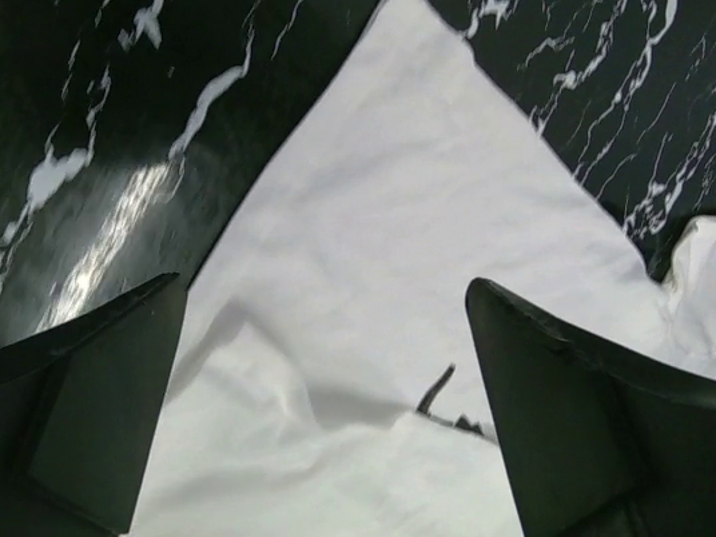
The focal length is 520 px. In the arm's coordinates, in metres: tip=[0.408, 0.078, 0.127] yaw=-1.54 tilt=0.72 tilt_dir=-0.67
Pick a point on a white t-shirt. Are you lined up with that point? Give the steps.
White t-shirt: at (412, 162)
Spot straight below the gripper: (210, 193)
Offset right in the image ≈ 0.112 m
Offset up in the image ≈ 0.005 m
Image right, in the arm's axes = (cos(yaw), sin(yaw)) = (cos(-1.54), sin(-1.54)) = (0.031, -1.000)
Image up, in the arm's axes = (-sin(yaw), cos(yaw)) = (1.000, 0.031)
Move = offset right * image right + offset up * image up = 0.112 * (0.031, -1.000) + 0.005 * (1.000, 0.031) = (0.008, -0.112) m
New position = tip + move = (0.408, 0.078) + (0.008, -0.112) = (0.416, -0.034) m
Distance to move = sqrt(0.008^2 + (-0.112)^2) = 0.112 m
Lined up (within 0.02 m)? 0.112 >= 0.02, so no
